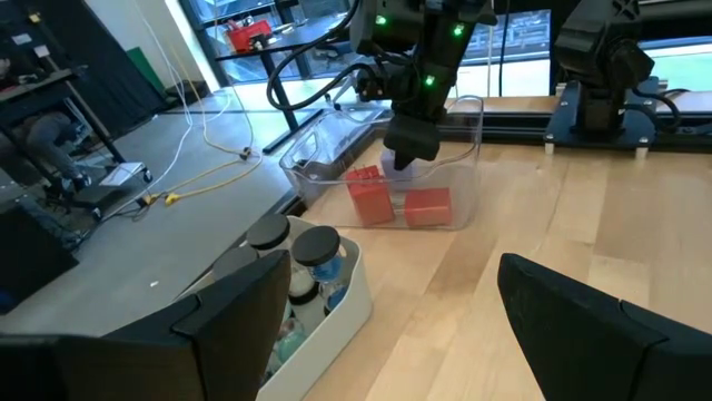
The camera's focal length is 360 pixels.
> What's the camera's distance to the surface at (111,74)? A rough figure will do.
About 406 centimeters.
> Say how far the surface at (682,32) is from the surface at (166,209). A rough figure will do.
About 285 centimeters.
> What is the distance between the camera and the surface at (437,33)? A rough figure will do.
About 38 centimeters.
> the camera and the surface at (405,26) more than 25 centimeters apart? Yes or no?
Yes.
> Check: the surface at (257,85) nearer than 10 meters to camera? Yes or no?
Yes.
